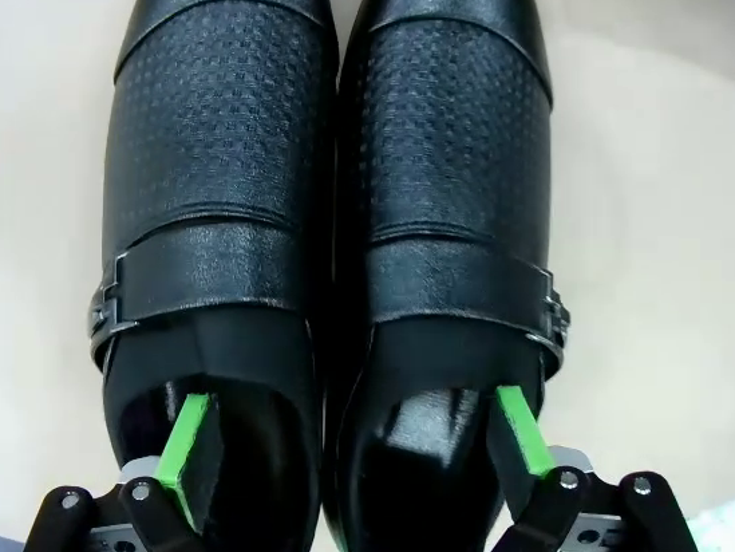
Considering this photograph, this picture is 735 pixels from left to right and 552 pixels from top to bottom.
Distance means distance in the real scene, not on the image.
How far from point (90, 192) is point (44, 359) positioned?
9.1 cm

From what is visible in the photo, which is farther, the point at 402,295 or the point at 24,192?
the point at 24,192

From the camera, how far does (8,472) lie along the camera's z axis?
0.222 metres

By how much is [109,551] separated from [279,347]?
2.59 inches

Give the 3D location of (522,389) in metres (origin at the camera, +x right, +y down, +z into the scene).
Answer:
(0.043, 0.031, 0.128)

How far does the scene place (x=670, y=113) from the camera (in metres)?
0.206

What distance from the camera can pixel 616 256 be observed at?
224mm

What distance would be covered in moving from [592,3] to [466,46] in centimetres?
10.4

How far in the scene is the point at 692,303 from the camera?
239mm

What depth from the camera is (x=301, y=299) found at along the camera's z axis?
0.128m

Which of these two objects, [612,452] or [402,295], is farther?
[612,452]

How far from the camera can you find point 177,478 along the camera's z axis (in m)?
0.092

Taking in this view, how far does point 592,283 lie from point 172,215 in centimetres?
19.6

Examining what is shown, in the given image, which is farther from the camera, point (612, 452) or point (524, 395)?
point (612, 452)

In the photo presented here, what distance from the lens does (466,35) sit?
0.142 meters

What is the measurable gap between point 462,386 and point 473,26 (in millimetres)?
112

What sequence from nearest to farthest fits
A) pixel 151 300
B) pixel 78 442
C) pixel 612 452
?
pixel 151 300 < pixel 78 442 < pixel 612 452

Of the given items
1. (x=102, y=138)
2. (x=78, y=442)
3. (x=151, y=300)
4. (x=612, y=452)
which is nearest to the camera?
(x=151, y=300)

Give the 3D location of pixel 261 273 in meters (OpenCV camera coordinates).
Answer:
(-0.027, 0.000, 0.121)

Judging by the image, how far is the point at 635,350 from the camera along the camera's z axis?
0.792 ft

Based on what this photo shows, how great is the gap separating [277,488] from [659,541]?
99mm

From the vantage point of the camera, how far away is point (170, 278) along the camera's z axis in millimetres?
119

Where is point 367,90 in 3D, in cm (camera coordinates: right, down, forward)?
(0.0, -5.8, 14.5)
